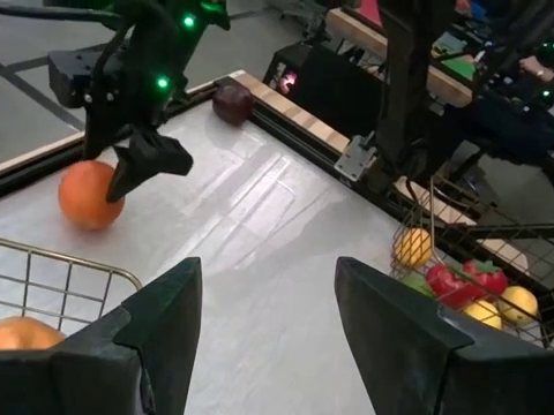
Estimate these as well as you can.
Q1. Width of the dark red fruit at (232,98) please.
A1. 0.073m.

